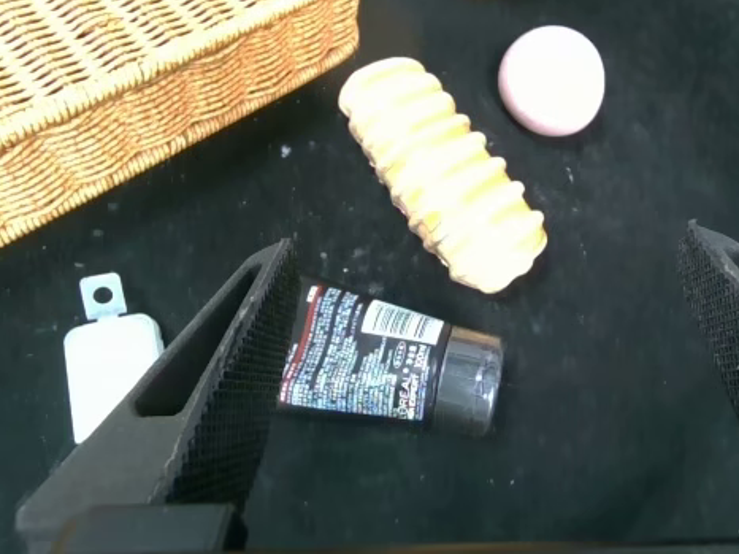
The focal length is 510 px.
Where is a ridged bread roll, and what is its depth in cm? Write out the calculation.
Pixel: (473, 219)
Edges: (359, 70), (519, 274)
Apparent size = sqrt((519 - 359)^2 + (274 - 70)^2) = 259 px
Physical size: about 14.2 cm
Distance from the camera = focal length * physical size / apparent size = 510 * 14.2 / 259 = 28.0 cm
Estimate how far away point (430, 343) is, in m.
0.23
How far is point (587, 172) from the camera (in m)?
0.34
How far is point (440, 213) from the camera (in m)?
0.27
